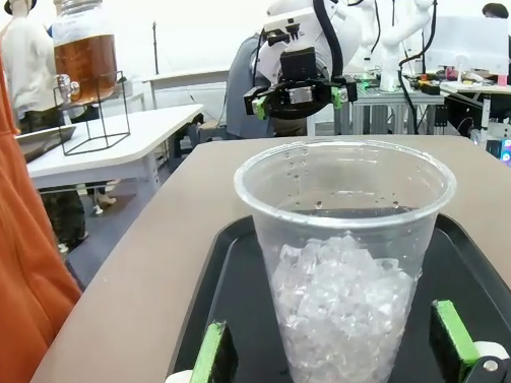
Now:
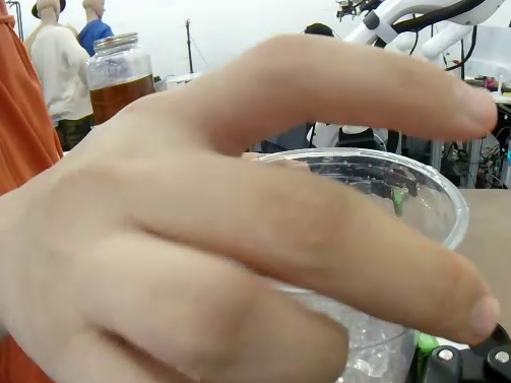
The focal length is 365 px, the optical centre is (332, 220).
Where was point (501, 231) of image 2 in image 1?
[454, 160]
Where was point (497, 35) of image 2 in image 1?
[457, 24]
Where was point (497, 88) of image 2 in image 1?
[457, 78]
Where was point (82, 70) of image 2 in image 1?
[50, 60]
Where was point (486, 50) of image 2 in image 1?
[445, 40]
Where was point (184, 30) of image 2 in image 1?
[151, 32]
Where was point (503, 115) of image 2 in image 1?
[465, 107]
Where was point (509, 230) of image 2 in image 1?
[462, 160]
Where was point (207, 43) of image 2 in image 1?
[173, 44]
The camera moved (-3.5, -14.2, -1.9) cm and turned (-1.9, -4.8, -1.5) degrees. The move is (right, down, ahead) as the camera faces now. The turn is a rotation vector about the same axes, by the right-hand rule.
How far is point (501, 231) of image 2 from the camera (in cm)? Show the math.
In image 1: (454, 160)
Lens distortion: too large to triangulate
Estimated depth ≈ 62.0 cm
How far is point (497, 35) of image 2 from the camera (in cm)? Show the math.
In image 1: (457, 24)
Lens distortion: too large to triangulate
Estimated depth ≈ 193.0 cm
